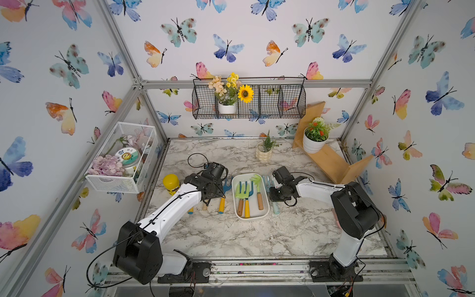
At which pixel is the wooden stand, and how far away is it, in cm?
(330, 161), 103.3 cm
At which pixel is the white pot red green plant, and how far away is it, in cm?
(314, 138), 96.7 cm
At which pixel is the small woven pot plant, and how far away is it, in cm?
(264, 149), 104.4 cm
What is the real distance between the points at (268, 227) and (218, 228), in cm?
23.1
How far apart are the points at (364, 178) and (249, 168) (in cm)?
65.3
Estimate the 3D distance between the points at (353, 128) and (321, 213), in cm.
59.9
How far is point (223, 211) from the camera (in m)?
0.92
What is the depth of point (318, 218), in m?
0.90
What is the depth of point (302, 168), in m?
1.09
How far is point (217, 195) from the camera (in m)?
0.76
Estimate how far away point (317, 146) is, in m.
1.01
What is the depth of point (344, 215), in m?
0.50
